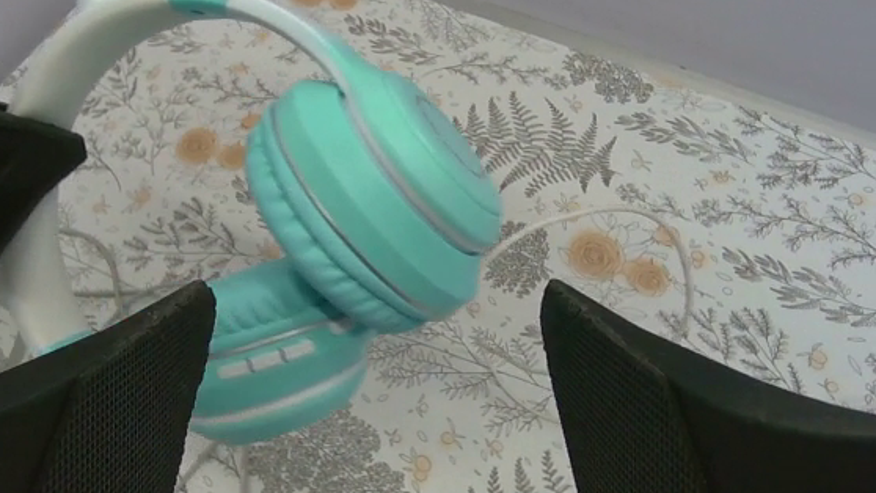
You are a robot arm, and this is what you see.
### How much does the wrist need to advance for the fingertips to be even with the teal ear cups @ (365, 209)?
Measured along the approach axis, the fingertips are short of the teal ear cups @ (365, 209) by 32 millimeters.

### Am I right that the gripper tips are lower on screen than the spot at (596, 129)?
Yes.

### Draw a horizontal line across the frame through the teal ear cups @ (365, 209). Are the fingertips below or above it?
The fingertips appear below the teal ear cups @ (365, 209) in the frame.

